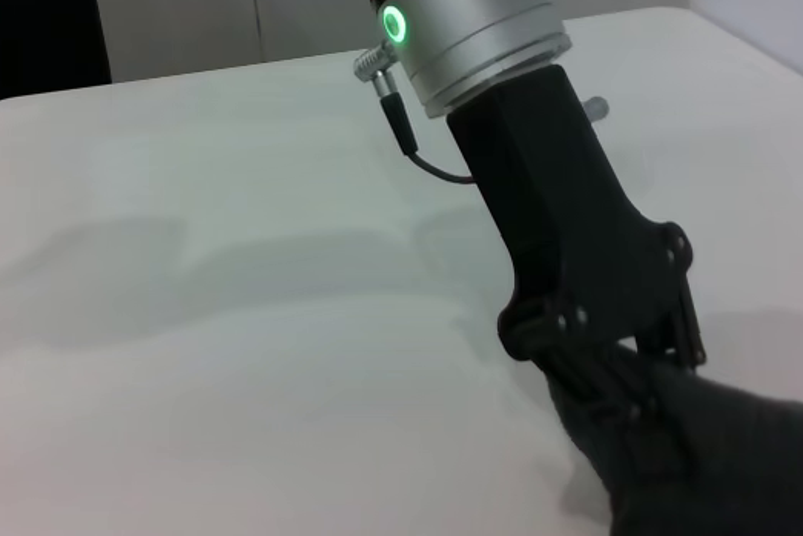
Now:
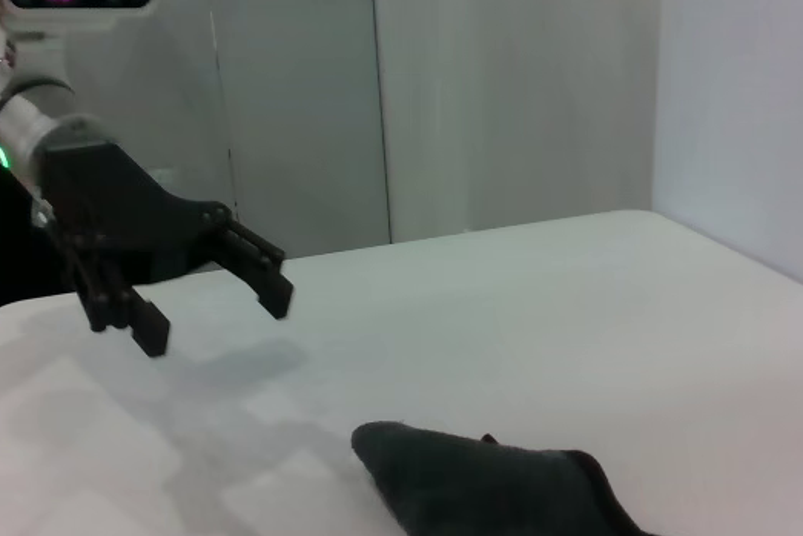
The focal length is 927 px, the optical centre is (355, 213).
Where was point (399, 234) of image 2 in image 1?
hidden
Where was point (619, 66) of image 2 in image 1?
out of view
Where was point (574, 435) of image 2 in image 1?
hidden
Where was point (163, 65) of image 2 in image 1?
out of view
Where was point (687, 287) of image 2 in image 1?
[713, 101]
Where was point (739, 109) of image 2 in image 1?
out of view
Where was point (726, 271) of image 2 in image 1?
[759, 82]
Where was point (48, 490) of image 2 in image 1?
[33, 307]
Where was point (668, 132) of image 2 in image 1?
out of view
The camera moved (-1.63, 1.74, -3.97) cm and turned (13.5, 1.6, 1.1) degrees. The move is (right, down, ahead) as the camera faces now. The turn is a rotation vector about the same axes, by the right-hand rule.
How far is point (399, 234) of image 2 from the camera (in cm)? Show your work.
Same point in image 1: hidden, so can't triangulate
Depth by eye: about 195.3 cm
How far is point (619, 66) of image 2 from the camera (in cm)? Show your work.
Same point in image 1: out of view, so can't triangulate
Depth by eye: about 111.4 cm
